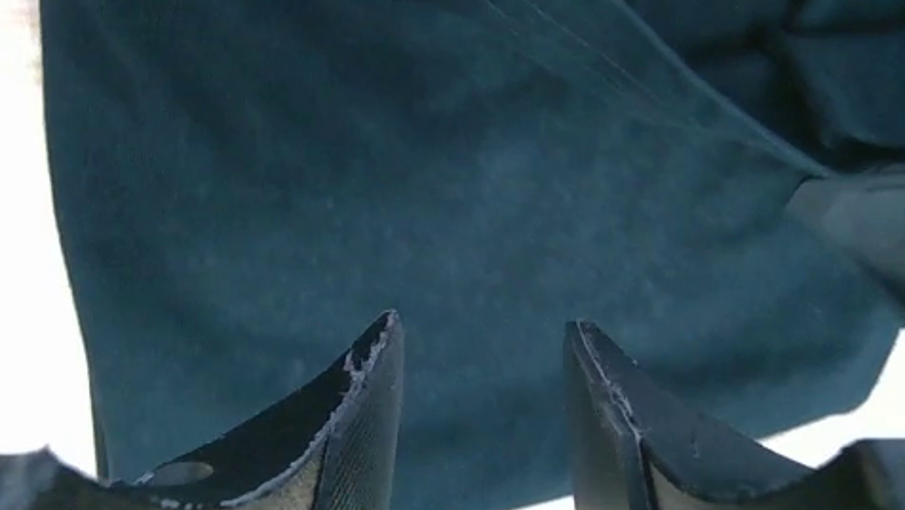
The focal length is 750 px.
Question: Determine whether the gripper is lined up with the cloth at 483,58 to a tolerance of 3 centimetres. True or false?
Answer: true

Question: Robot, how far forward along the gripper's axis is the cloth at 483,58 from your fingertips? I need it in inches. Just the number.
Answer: 2.5

